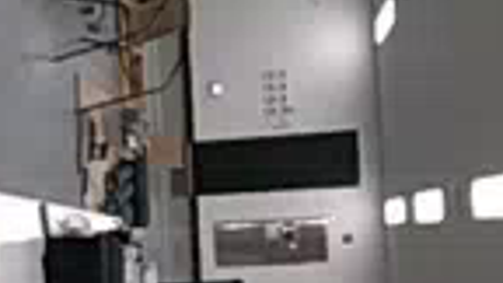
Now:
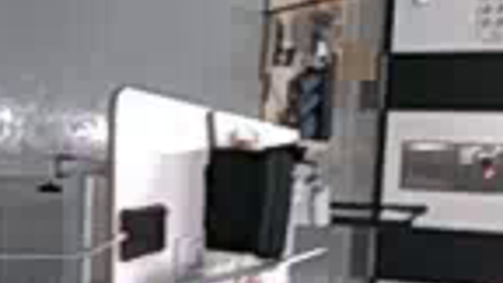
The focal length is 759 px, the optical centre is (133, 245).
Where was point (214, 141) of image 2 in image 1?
[48, 230]
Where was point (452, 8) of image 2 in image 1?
[242, 100]
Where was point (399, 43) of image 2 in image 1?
[200, 133]
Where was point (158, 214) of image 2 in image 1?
out of view
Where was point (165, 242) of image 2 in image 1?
out of view
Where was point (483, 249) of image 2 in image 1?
out of view
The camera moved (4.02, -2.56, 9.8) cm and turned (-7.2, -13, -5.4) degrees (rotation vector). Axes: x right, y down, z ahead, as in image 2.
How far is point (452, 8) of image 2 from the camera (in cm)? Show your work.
Same point in image 1: (242, 100)
Lens distortion: small
Corrected for the turn = (242, 100) rotated by (7.2, 13, 5.4) degrees = (454, 6)
Disparity in x = 454 − 452 = 2 px, too small to triangulate
Depth ≈ 892.7 cm
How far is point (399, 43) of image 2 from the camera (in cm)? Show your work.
Same point in image 1: (200, 133)
Lens distortion: small
Corrected for the turn = (200, 133) rotated by (7.2, 13, 5.4) degrees = (401, 41)
Disparity in x = 401 − 399 = 2 px, too small to triangulate
Depth ≈ 926.9 cm
